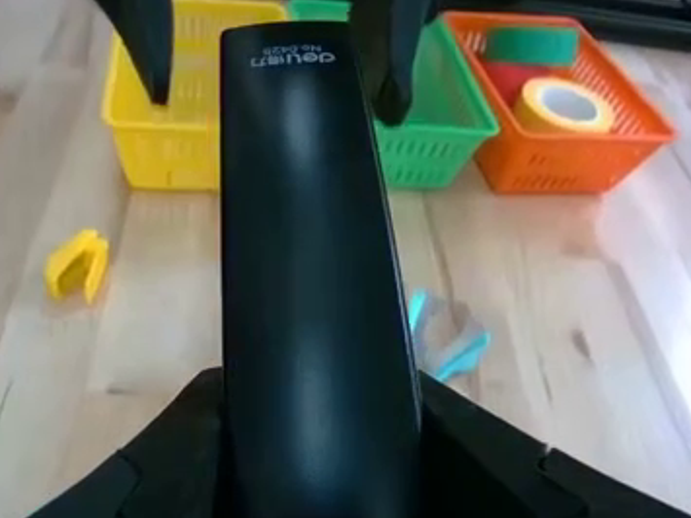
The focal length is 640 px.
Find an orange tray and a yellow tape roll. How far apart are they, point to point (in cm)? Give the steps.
Orange tray: pixel (534, 162), depth ≈ 39.0 cm
Yellow tape roll: pixel (561, 106), depth ≈ 40.4 cm
Offset in the image plane ≈ 4.6 cm
Depth offset = 40.4 - 39.0 = 1.4 cm
Distance = √(offset in the image plane² + depth offset²) = √(4.6² + 1.4²) = 4.8 cm
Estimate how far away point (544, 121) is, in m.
0.393
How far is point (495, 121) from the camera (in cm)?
37.1
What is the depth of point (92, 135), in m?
0.409
